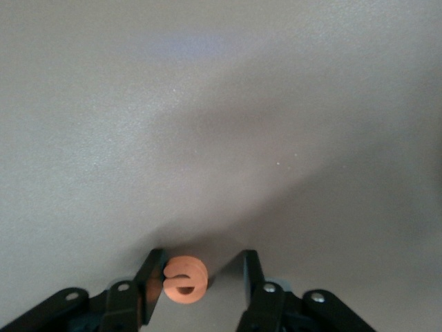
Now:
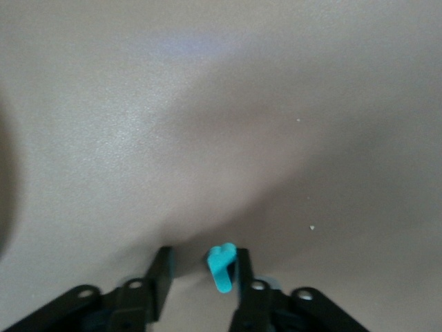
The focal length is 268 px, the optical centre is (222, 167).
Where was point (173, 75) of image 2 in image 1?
[93, 212]
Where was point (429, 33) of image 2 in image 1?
[325, 195]
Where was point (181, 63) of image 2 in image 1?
[101, 203]
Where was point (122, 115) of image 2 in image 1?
[46, 242]
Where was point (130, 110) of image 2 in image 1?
[54, 238]
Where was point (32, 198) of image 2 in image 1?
out of view
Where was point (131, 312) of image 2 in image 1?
on the gripper
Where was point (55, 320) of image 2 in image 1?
on the gripper
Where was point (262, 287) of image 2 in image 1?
on the gripper
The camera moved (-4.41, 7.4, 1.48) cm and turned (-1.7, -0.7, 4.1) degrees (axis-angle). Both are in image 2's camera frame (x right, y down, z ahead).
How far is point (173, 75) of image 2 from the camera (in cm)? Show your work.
Match in image 1: (93, 212)
Lens distortion: small
Corrected for the turn = (93, 212) rotated by (1.7, 0.7, -4.1) degrees = (101, 213)
Parallax in y = 213 - 75 = 138 px
Pixels from centre = 213 - 167 = 46 px
Depth = (focal length * move down - pixels from centre * move ahead) / parallax = (268 * 7.4 - 46 * 1.48) / 138 = (1983.2 - 68.08) / 138 = 1915.12 / 138 = 13.9 cm
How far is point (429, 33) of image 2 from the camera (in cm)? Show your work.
Match in image 1: (325, 195)
Lens distortion: small
Corrected for the turn = (325, 195) rotated by (1.7, 0.7, -4.1) degrees = (330, 180)
Parallax in y = 180 - 33 = 147 px
Pixels from centre = 180 - 167 = 13 px
Depth = (focal length * move down - pixels from centre * move ahead) / parallax = (268 * 7.4 - 13 * 1.48) / 147 = (1983.2 - 19.24) / 147 = 1963.96 / 147 = 13.4 cm
